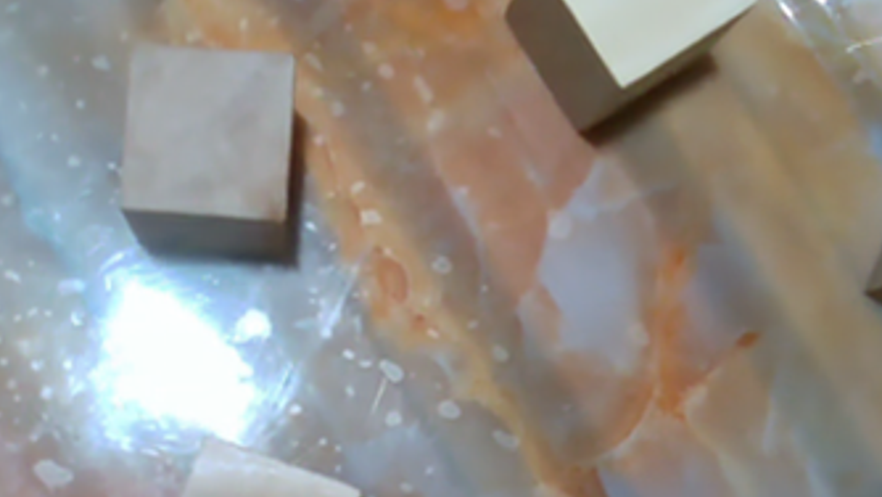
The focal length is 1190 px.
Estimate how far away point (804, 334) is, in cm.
24.2
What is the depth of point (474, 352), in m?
0.241
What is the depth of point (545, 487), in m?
0.239
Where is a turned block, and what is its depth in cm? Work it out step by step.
Position in the image: (207, 149)
Opposite edges: (203, 253), (212, 50)
Span in pixels = √((212 - 203)² + (253 - 50)²) = 203 px
Actual span ≈ 3.9 cm
Distance from the camera = focal length × actual span / span in pixels = 1190 × 3.9 / 203 = 22.9 cm
